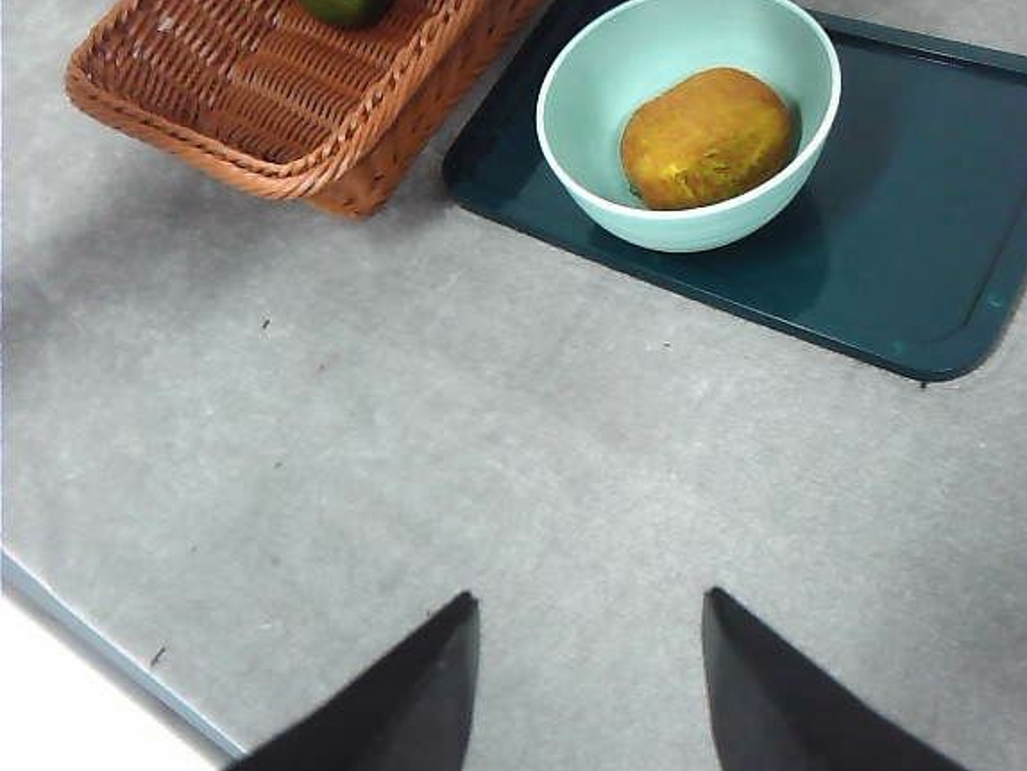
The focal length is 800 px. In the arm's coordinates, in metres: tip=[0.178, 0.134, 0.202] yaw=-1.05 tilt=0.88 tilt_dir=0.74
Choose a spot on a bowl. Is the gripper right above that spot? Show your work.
Bowl: pixel (582, 118)
Where the gripper would land: (720, 743)
Offset right in the picture ≈ -0.036 m
Offset up in the picture ≈ 0.251 m
Picture right, in the arm's axes = (cos(yaw), sin(yaw)) = (cos(-1.05), sin(-1.05)) = (0.498, -0.867)
Picture up, in the arm's axes = (-sin(yaw), cos(yaw)) = (0.867, 0.498)
Move = offset right × picture right + offset up × picture up = -0.036 × (0.498, -0.867) + 0.251 × (0.867, 0.498) = (0.200, 0.156) m
Target = tip + move = (0.178, 0.134) + (0.200, 0.156) = (0.378, 0.290) m
Distance to move = √(0.200² + 0.156²) = 0.254 m
Lined up (within 0.02 m)? 0.254 ≥ 0.02, so no
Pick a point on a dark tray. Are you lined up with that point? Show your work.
Dark tray: pixel (949, 211)
Where the gripper would land: (720, 743)
Offset right in the picture ≈ 0.111 m
Offset up in the picture ≈ 0.206 m
Picture right, in the arm's axes = (cos(yaw), sin(yaw)) = (cos(-1.05), sin(-1.05)) = (0.498, -0.867)
Picture up, in the arm's axes = (-sin(yaw), cos(yaw)) = (0.867, 0.498)
Move = offset right × picture right + offset up × picture up = 0.111 × (0.498, -0.867) + 0.206 × (0.867, 0.498) = (0.234, 0.006) m
Target = tip + move = (0.178, 0.134) + (0.234, 0.006) = (0.412, 0.140) m
Distance to move = √(0.234² + 0.006²) = 0.234 m
Lined up (within 0.02 m)? 0.234 ≥ 0.02, so no
